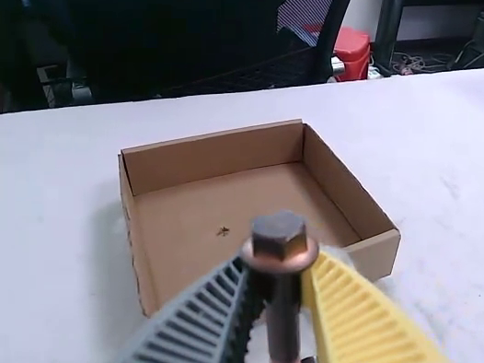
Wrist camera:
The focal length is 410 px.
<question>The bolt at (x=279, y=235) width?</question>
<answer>Approx. 0.6 inches</answer>
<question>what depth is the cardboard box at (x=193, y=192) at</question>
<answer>Approx. 13.6 inches</answer>
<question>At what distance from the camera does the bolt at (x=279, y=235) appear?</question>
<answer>Approx. 4.2 inches</answer>
